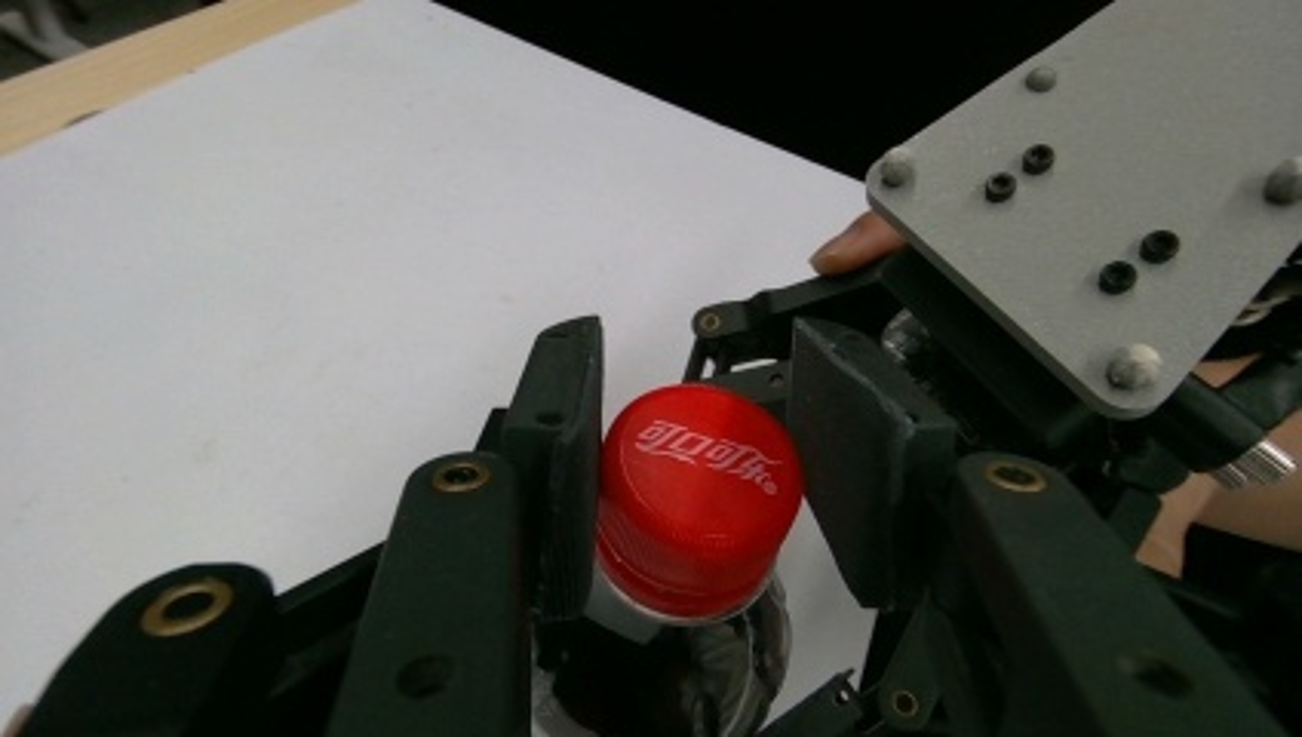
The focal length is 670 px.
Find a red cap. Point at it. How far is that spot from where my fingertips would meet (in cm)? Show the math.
Where the fingertips would meet: pixel (711, 406), depth ≈ 11.2 cm
Red cap: pixel (701, 483), depth ≈ 10.5 cm
Ahead = object depth − fingertip depth = 10.5 − 11.2 = -0.7 cm
Right of the fingertips ≈ -0.2 cm
Down from the fingertips ≈ 1.2 cm
Total distance = √(ahead² + right² + down²) = √((-0.7)² + (-0.2)² + 1.2²) = 1.4 cm
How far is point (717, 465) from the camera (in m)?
0.107
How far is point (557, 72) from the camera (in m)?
0.502
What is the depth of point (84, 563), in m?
0.237
